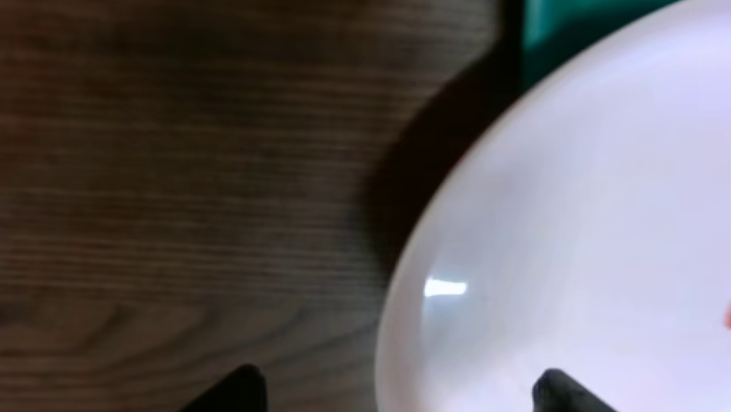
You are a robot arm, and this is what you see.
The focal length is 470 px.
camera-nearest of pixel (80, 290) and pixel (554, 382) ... pixel (554, 382)
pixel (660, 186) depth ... 12.8 centimetres
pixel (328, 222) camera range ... 15.3 centimetres
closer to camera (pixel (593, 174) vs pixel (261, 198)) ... pixel (593, 174)
